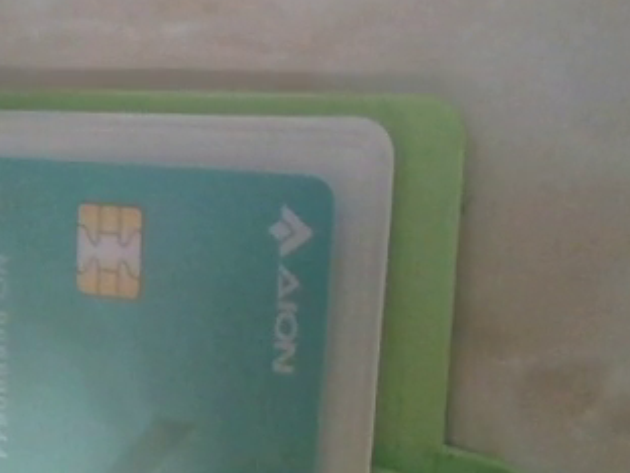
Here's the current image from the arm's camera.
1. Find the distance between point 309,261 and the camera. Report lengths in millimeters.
91
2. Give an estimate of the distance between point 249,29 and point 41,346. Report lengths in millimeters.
47
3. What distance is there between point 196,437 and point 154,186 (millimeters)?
31
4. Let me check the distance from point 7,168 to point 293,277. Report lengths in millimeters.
40
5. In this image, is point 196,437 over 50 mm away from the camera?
yes
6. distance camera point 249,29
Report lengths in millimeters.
95
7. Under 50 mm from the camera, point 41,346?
no
